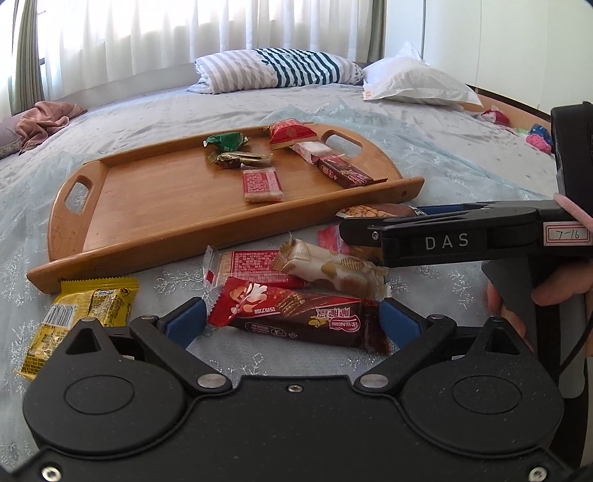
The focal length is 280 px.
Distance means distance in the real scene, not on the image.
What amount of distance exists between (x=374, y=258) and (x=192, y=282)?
12.5 centimetres

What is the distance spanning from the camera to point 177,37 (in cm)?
121.5

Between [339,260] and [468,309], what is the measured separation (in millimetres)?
96

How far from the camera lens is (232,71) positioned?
3.451 ft

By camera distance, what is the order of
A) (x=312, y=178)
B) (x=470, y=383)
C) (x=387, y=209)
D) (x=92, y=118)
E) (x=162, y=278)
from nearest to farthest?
(x=470, y=383)
(x=162, y=278)
(x=387, y=209)
(x=312, y=178)
(x=92, y=118)

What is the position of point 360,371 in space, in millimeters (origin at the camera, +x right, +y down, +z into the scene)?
(33, 70, 125)

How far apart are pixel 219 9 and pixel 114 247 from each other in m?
1.716

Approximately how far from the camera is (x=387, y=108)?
80.3 cm

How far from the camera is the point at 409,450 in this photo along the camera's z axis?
0.037 meters

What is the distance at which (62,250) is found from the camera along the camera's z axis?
0.165 meters

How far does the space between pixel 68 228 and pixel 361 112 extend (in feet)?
1.732

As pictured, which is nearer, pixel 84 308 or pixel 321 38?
pixel 84 308

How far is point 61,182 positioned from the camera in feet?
0.932

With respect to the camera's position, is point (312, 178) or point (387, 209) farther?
point (312, 178)

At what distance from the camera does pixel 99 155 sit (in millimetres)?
395

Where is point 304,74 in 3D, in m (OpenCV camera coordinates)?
(0.045, -0.801, 1.237)

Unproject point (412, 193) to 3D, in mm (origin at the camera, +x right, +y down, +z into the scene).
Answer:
(124, -42, 273)

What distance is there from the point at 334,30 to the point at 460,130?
1.409 m

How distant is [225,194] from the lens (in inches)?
10.42

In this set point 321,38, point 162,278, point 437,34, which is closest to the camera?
point 162,278

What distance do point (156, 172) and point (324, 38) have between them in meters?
1.776

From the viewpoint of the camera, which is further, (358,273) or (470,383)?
(358,273)

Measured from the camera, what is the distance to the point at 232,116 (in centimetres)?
58.9
